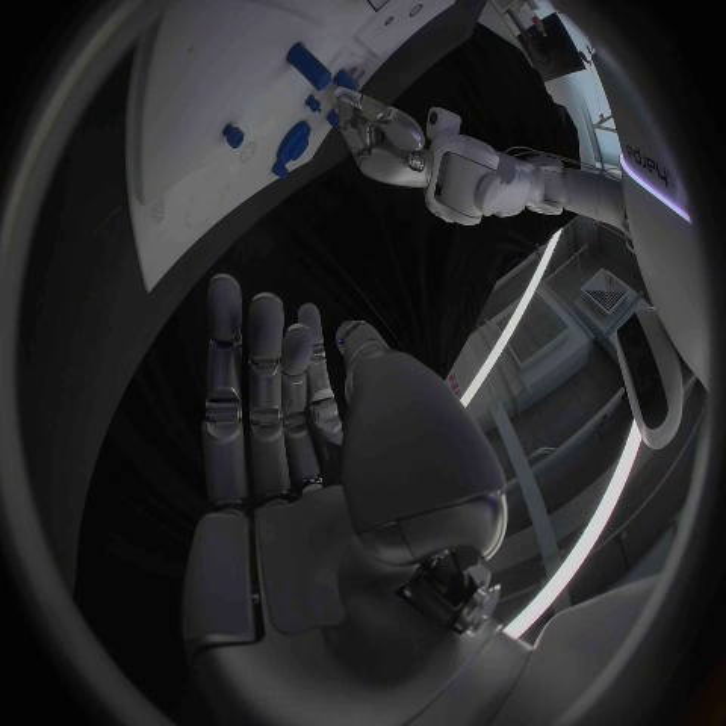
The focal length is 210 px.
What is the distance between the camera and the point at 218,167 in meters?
0.135

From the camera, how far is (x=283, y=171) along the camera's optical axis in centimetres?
24.8

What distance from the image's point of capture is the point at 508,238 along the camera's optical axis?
94.8cm

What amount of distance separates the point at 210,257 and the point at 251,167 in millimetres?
149

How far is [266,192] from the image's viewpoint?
0.300 m

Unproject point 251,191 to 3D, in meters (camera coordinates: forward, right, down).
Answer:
(0.237, -0.157, -0.203)

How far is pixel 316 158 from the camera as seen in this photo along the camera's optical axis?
0.387 m

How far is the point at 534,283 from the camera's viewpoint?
1366 mm

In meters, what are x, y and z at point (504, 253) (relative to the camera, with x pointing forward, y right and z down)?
(1.068, 0.966, -0.577)

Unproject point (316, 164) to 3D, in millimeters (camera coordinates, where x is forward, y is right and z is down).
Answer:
(424, -106, -408)

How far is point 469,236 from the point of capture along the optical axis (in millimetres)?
915

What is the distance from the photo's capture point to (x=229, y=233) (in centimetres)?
27.7

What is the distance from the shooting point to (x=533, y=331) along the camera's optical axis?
5.440ft
